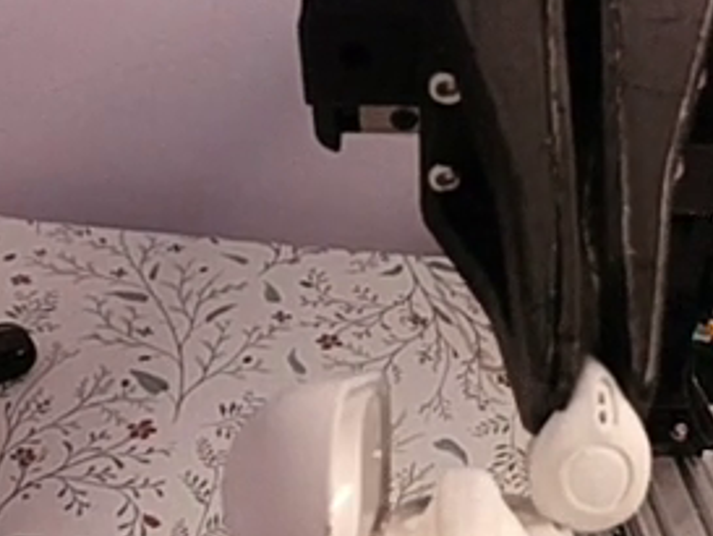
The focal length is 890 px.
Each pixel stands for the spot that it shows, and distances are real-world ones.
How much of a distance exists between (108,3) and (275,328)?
317mm

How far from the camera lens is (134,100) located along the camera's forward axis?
2.503ft

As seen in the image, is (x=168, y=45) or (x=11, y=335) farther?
(x=168, y=45)

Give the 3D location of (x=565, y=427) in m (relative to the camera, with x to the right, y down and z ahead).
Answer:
(0.026, 0.020, 0.107)

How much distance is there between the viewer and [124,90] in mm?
758

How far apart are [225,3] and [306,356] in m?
0.309

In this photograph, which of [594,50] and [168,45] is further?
[168,45]

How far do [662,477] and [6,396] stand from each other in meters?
0.420

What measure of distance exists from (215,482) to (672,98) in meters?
0.425

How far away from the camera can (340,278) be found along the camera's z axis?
28.63 inches

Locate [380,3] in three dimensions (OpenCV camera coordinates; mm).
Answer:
(4, -48, 158)

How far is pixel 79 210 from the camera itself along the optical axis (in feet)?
2.665

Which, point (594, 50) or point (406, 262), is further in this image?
point (406, 262)

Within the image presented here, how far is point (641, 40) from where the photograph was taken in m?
0.125

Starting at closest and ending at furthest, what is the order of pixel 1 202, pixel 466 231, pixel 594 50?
pixel 594 50, pixel 466 231, pixel 1 202

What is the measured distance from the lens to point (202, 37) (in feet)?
2.414

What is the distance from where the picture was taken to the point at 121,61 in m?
0.745

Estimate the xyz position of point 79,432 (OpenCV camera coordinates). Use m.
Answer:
(-0.171, 0.101, 0.525)

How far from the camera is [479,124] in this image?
0.126 m

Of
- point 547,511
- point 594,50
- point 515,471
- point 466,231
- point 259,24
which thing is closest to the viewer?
point 547,511

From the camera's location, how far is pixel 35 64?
0.747 metres

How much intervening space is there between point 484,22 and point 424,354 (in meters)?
0.517

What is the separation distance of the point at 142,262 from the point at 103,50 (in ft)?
0.624
